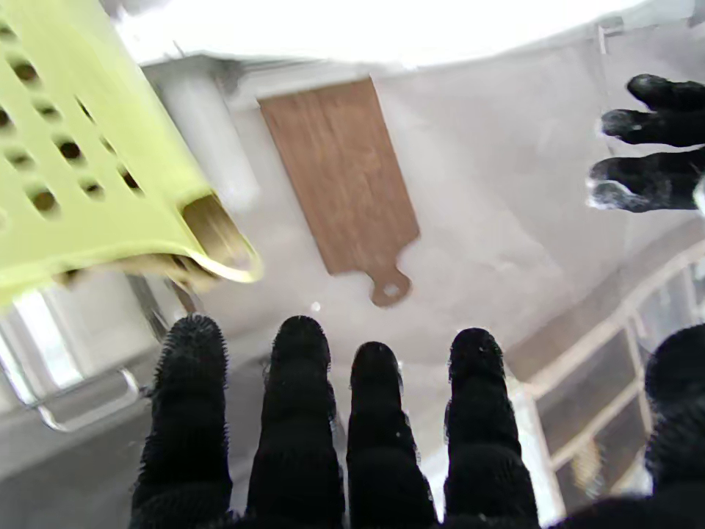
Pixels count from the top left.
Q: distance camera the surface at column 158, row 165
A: Roughly 17.3 centimeters
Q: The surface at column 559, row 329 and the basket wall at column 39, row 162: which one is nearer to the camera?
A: The basket wall at column 39, row 162
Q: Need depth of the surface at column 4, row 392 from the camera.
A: Roughly 42.1 centimeters
